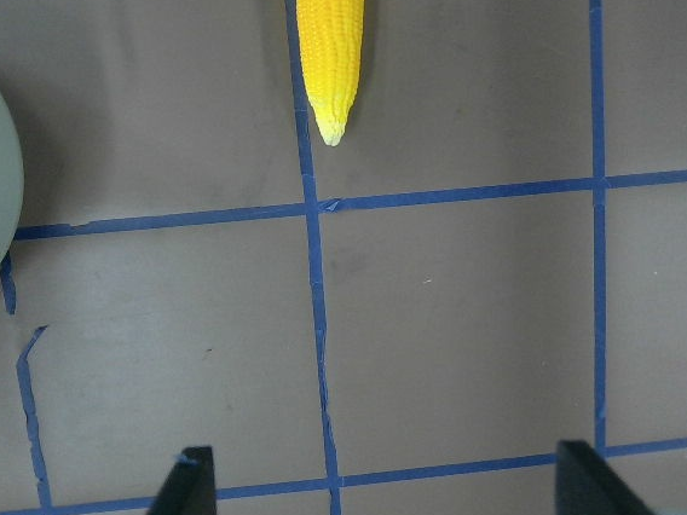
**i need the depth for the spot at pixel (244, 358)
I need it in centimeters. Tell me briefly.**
46.4 cm or so.

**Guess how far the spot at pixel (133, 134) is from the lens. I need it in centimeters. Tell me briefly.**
Roughly 43.1 cm.

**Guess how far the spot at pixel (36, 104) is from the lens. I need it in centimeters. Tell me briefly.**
Close to 42.3 cm.

